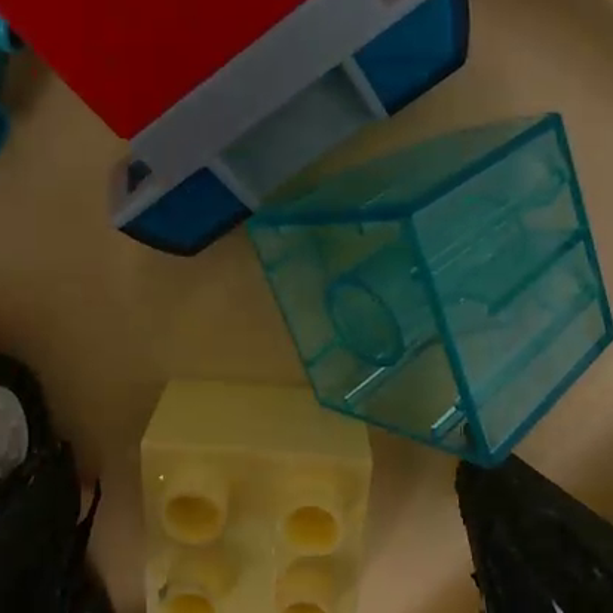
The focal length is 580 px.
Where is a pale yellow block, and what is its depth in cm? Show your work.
Location: (256, 475)
Edges: (144, 497), (367, 497)
Apparent span = 367 - 144 = 223 px
True span ≈ 3.1 cm
Depth = focal length * true span / apparent span = 580 * 3.1 / 223 = 8.1 cm
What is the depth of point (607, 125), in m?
0.08
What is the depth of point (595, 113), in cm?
7.9
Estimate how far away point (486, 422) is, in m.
0.06
